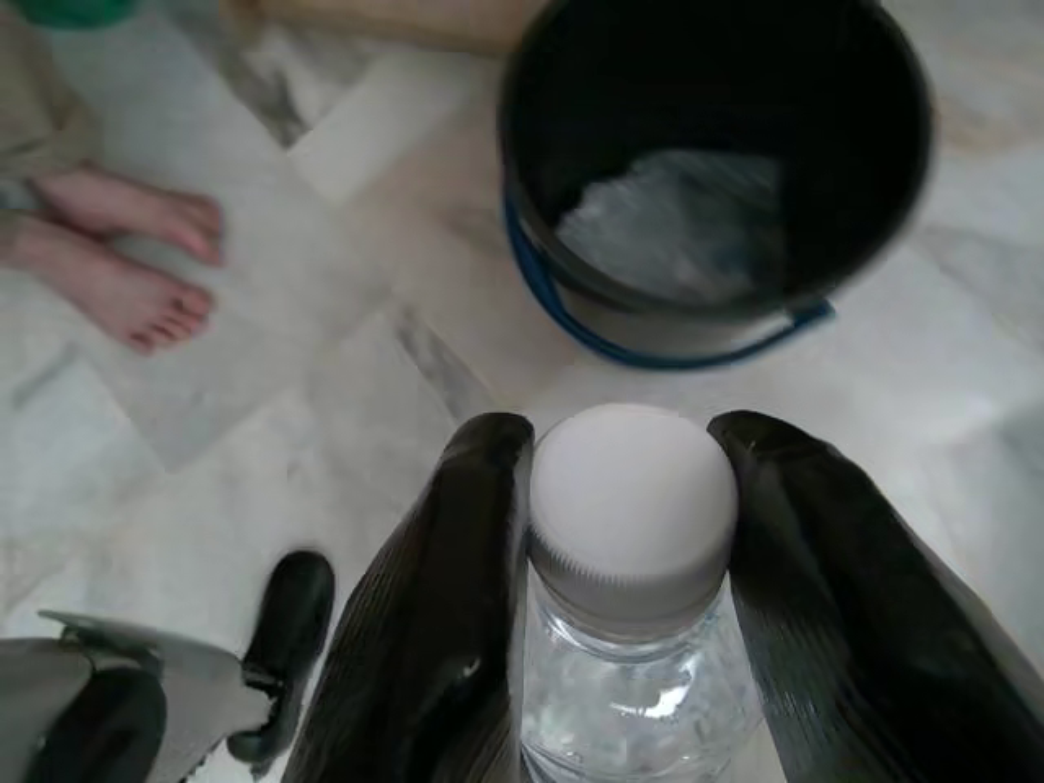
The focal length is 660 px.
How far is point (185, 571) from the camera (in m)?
0.698
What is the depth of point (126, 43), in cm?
86.9
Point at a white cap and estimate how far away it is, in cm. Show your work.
Location: (632, 488)
Endpoints: (633, 405), (633, 633)
Apparent size = 633 - 405 = 228 px
Actual size ~ 3.1 cm
Depth = focal length * actual size / apparent size = 660 * 3.1 / 228 = 9.0 cm
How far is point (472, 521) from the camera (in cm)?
6.8
